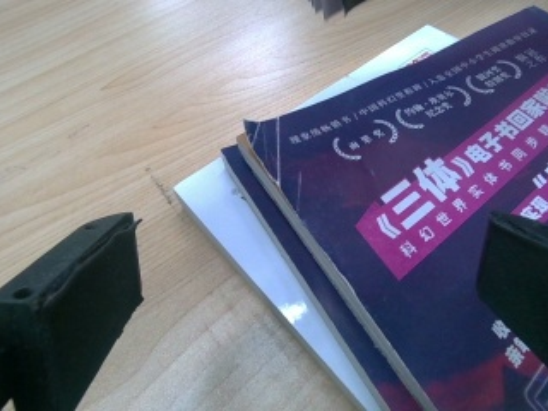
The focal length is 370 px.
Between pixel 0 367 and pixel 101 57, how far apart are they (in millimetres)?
250

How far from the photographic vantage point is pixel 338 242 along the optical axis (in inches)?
5.01

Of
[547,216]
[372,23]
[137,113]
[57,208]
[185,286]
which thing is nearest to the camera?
[547,216]

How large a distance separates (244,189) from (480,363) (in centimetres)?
10.1

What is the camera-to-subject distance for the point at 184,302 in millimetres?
157

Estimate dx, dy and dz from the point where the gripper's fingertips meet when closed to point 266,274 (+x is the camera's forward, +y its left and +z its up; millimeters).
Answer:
(29, 11, -19)

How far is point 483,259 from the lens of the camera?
0.264 ft

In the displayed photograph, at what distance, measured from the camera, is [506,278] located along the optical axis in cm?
7.3

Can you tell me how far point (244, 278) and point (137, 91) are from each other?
14.6cm

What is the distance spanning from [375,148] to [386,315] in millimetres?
69

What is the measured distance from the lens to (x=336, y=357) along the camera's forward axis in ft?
0.410

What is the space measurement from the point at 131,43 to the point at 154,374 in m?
0.225

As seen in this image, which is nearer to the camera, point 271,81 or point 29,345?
point 29,345

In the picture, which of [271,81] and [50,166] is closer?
[50,166]

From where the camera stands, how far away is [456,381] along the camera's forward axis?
0.347 ft

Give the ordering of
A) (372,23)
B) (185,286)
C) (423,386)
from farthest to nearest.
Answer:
(372,23)
(185,286)
(423,386)

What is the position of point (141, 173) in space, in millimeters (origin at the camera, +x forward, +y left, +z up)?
(196, 71, 17)

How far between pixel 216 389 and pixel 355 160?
103 millimetres

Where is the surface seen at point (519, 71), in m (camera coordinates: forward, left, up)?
(0.177, -0.117, 0.064)

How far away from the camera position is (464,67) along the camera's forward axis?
0.181m

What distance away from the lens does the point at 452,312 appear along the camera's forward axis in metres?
0.116

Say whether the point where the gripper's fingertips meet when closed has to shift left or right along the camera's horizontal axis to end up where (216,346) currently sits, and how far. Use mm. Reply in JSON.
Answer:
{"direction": "left", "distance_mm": 30}

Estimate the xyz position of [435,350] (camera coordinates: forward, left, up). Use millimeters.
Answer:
(110, -48, -43)

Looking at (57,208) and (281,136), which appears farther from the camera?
(57,208)

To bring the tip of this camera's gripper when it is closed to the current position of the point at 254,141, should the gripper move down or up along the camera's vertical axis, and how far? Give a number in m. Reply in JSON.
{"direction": "up", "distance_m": 0.033}

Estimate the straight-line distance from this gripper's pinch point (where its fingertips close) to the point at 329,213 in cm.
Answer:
2.4

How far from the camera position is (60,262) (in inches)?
2.66
